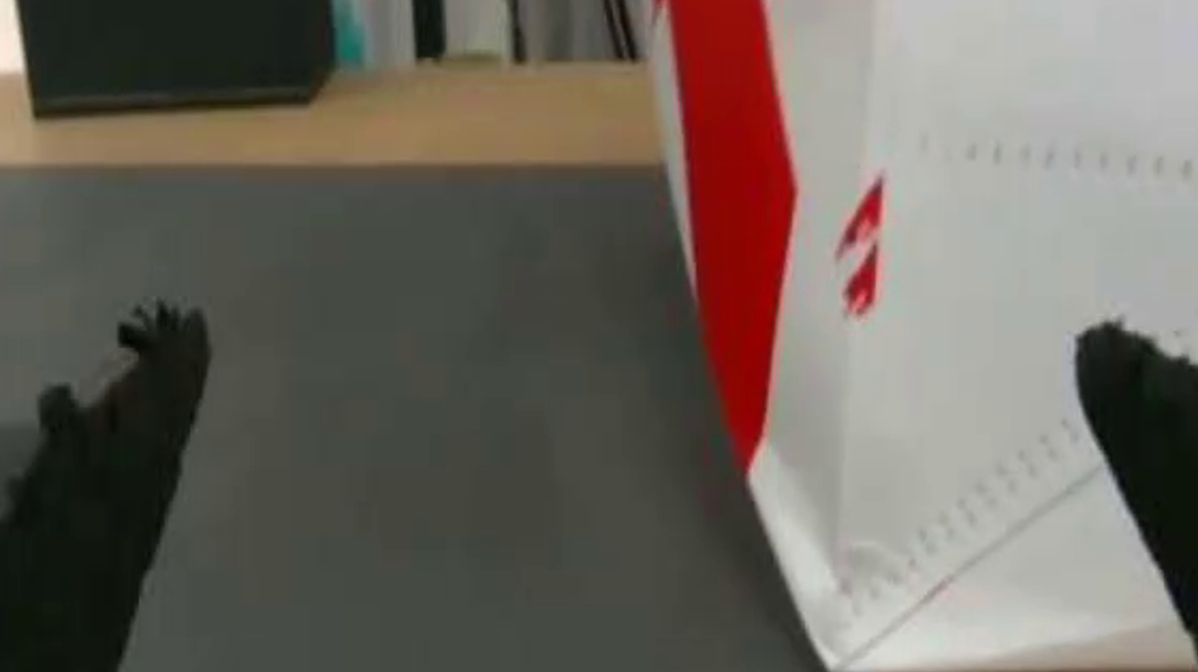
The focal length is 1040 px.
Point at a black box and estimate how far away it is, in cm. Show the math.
Pixel: (176, 9)
Opposite edges: (19, 21), (330, 3)
Size in pixels = √((330 - 19)² + (21 - 3)²) = 312 px
Actual size ≈ 22.1 cm
Depth = focal length × actual size / size in pixels = 1040 × 22.1 / 312 = 73.7 cm
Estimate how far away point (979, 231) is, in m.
0.243
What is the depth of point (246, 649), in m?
0.311
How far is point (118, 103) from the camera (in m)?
0.763
